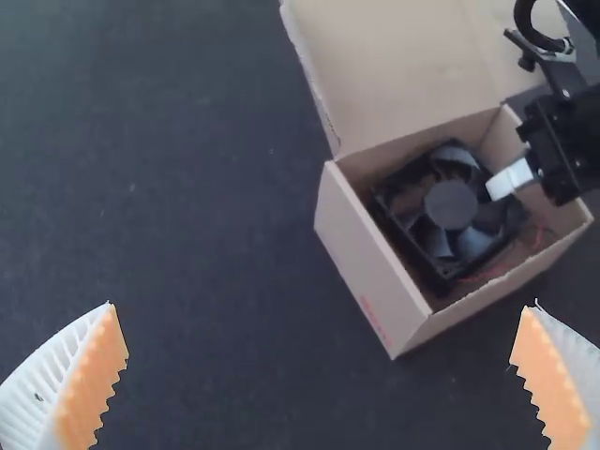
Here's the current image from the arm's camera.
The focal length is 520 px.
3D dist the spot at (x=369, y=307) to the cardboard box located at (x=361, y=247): 5.3 centimetres
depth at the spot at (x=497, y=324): 40.1 centimetres
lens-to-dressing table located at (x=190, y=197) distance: no dressing table in this image
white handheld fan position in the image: can't see any white handheld fan
